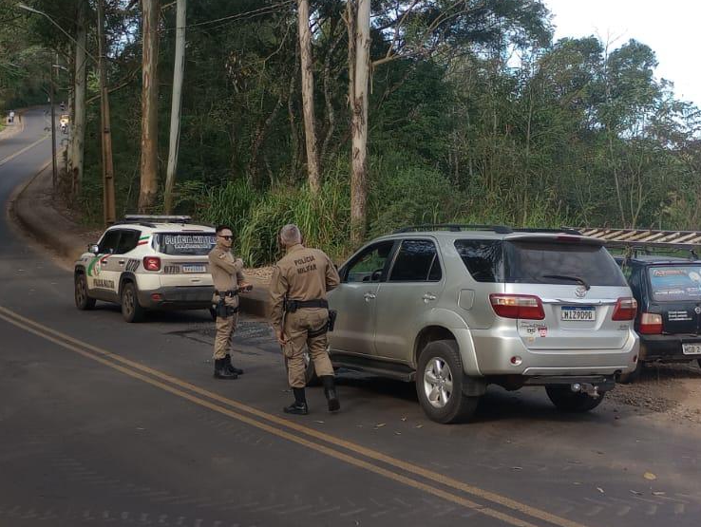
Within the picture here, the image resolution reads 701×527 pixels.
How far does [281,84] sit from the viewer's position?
32.7m

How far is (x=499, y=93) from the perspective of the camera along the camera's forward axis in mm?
25527

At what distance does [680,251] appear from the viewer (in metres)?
21.0

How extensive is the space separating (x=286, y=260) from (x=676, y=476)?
430 centimetres

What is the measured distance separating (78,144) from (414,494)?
141 feet

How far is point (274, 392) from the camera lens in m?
11.8

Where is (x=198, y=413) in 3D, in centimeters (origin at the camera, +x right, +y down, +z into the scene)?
(-144, 142, 1061)

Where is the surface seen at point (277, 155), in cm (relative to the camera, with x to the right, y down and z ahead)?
(-222, -336, 3422)

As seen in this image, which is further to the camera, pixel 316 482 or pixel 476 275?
pixel 476 275

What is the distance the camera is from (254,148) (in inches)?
1279

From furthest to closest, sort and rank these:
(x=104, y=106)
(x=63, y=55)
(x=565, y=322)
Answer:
(x=63, y=55) > (x=104, y=106) > (x=565, y=322)

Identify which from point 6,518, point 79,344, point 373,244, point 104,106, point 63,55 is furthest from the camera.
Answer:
point 63,55

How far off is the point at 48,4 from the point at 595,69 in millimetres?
23947

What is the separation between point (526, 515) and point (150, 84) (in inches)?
1036

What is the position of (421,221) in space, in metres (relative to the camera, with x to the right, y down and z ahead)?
(1.49, -0.87, 22.91)

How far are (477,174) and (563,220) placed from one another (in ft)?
8.69

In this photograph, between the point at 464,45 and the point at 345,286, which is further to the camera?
the point at 464,45

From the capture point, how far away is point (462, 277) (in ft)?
32.9

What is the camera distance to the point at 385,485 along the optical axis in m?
7.81

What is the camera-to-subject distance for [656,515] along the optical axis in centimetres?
707

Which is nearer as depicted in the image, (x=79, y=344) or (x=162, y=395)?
(x=162, y=395)

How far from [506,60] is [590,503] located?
20988 mm

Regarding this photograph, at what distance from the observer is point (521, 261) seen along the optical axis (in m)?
9.77
